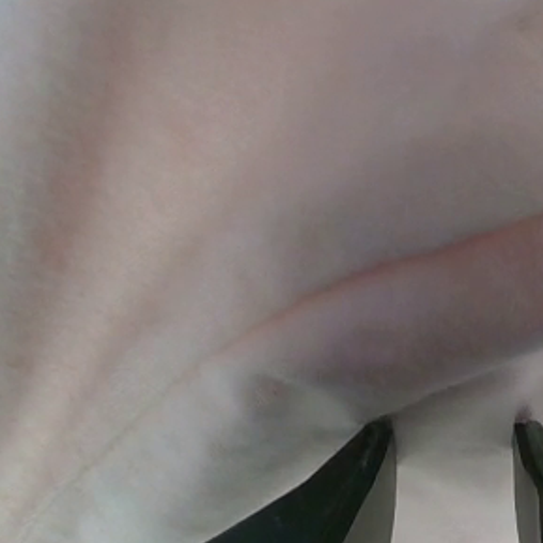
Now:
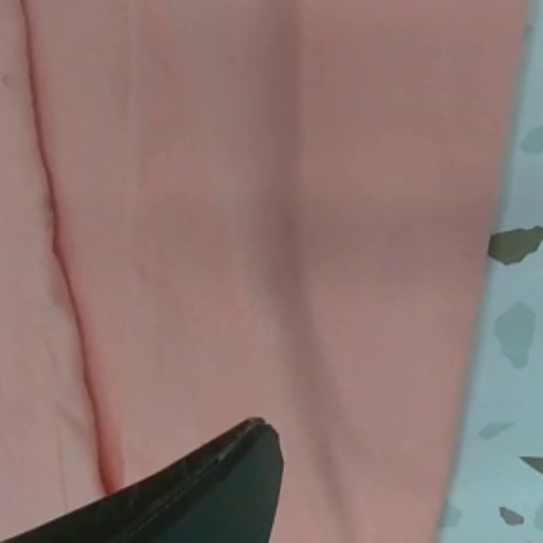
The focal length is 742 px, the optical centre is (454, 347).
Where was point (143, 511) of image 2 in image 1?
on the gripper
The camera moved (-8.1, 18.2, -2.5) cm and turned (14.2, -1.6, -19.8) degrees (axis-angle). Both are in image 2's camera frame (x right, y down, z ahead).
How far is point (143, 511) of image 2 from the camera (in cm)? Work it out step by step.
In image 1: it moves with the camera, so can't triangulate
Estimated depth ≈ 9.4 cm
